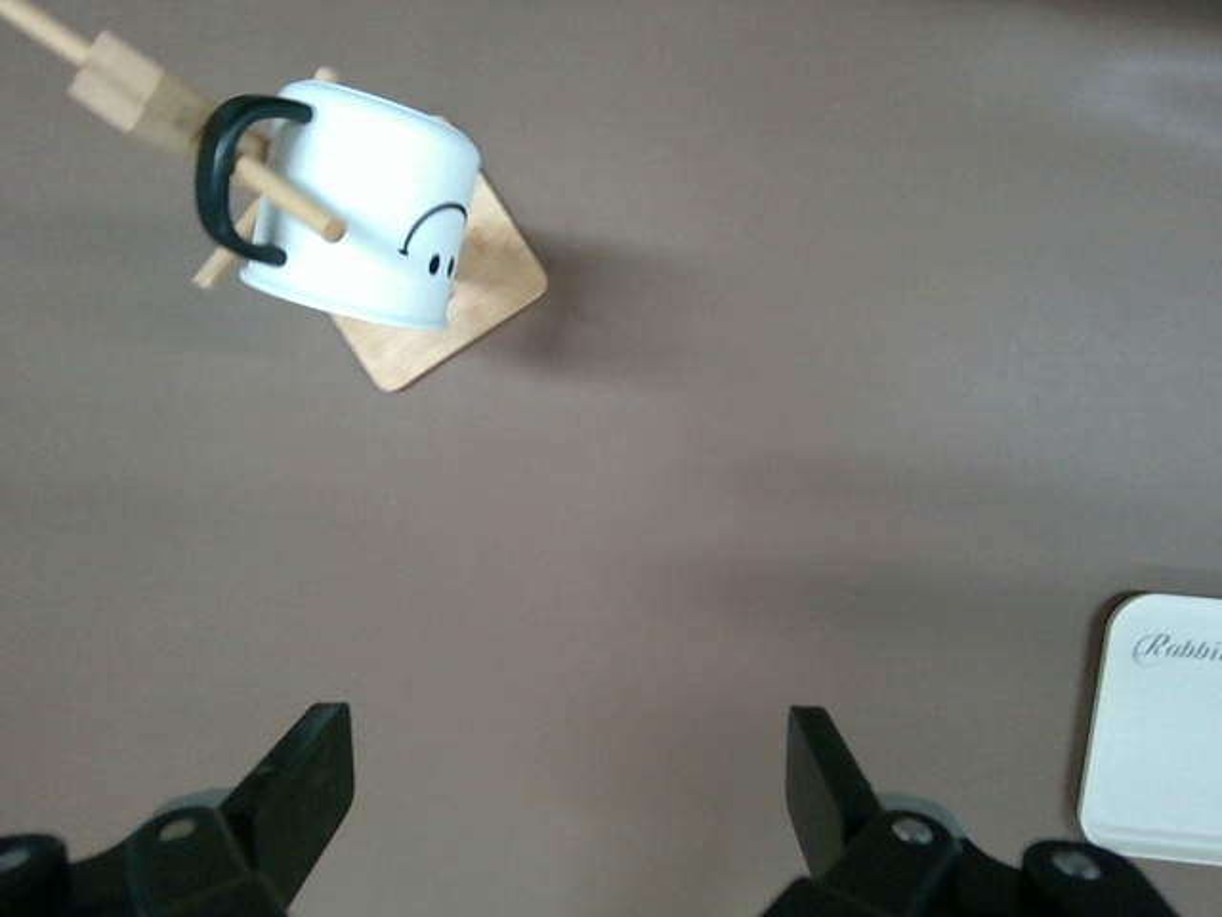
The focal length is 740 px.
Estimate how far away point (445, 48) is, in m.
0.569
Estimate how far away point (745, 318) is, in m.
0.581
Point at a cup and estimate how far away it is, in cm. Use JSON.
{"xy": [388, 167], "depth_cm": 29.6}
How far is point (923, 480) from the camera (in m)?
0.588
